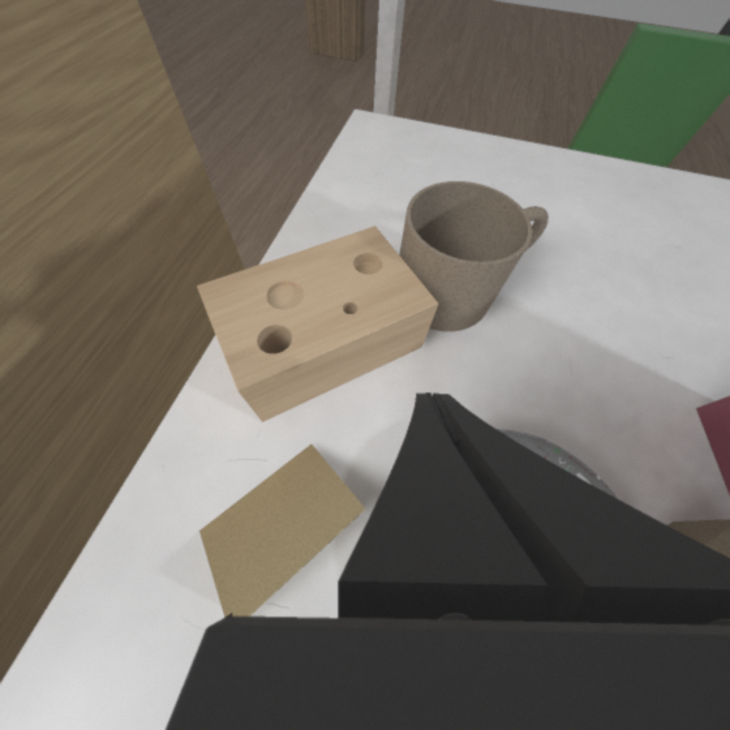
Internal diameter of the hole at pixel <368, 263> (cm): 1.9
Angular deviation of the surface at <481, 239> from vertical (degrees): 0
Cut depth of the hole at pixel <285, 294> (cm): 0.4
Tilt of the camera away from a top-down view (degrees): 28
